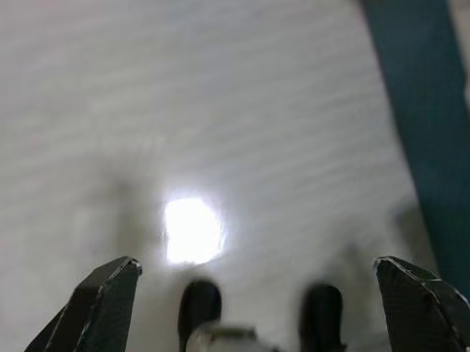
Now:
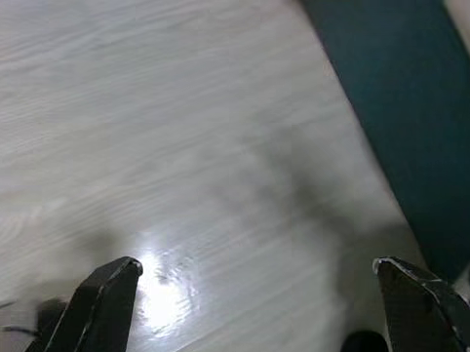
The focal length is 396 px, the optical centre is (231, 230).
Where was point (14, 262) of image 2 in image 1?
[129, 168]
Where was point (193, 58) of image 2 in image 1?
[270, 38]
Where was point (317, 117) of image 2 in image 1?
[357, 95]
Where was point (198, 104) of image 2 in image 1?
[269, 73]
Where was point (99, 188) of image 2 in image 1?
[191, 126]
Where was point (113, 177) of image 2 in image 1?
[201, 120]
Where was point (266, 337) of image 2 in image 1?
[291, 250]
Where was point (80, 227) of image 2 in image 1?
[175, 151]
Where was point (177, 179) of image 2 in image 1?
[246, 127]
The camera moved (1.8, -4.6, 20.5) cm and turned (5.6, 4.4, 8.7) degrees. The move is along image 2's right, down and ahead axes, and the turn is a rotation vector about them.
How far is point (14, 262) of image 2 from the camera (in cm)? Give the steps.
In image 1: (129, 168)
Lens distortion: small
Corrected for the turn = (129, 168) rotated by (-5.6, -4.4, -8.7) degrees = (92, 225)
Parallax in x = 92 - 14 = 78 px
Pixels from centre = 92 - 231 = -139 px
Depth = (focal length · move right - pixels from centre · move ahead) / parallax = (396 · 1.8 - (-139) · 20.5) / 78 = (712.8 - (-2849.5)) / 78 = 3562.3 / 78 = 45.7 cm
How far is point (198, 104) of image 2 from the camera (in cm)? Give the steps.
In image 1: (269, 73)
Lens distortion: small
Corrected for the turn = (269, 73) rotated by (-5.6, -4.4, -8.7) degrees = (217, 115)
Parallax in x = 217 - 198 = 19 px
Pixels from centre = 217 - 231 = -14 px
Depth = (focal length · move right - pixels from centre · move ahead) / parallax = (396 · 1.8 - (-14) · 20.5) / 19 = (712.8 - (-287)) / 19 = 999.8 / 19 = 52.6 cm
